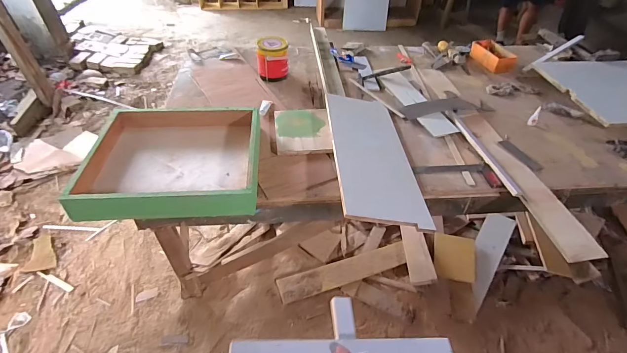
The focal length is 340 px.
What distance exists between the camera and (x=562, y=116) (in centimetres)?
155.7

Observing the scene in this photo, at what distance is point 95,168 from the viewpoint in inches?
44.19

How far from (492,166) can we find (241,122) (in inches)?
37.95

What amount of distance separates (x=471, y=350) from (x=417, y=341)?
49.40 inches

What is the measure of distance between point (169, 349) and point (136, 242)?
2.119 feet

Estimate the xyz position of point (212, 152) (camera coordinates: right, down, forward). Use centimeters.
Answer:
(-37.4, -9.0, 125.4)

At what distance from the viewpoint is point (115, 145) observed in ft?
4.00

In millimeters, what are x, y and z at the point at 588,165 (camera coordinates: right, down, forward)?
(1039, -40, 1284)

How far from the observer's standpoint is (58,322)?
5.087 feet

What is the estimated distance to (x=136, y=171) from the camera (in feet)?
3.77

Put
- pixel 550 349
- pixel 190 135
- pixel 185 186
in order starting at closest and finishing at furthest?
pixel 185 186 < pixel 190 135 < pixel 550 349

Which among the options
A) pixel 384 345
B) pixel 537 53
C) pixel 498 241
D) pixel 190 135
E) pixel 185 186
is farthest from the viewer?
pixel 537 53

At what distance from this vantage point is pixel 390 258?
5.974 ft

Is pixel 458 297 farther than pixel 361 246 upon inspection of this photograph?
No

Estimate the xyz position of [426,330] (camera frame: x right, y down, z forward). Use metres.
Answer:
(0.539, 0.732, 1.625)

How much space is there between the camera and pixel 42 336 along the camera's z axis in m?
1.50

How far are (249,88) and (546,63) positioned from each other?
1581 millimetres

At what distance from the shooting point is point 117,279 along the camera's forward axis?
5.589 feet

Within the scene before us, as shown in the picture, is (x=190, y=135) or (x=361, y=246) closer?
(x=190, y=135)

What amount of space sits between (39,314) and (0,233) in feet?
2.12

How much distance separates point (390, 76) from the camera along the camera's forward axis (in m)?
1.69

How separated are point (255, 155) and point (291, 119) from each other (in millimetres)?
284

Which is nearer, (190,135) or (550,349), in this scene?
(190,135)
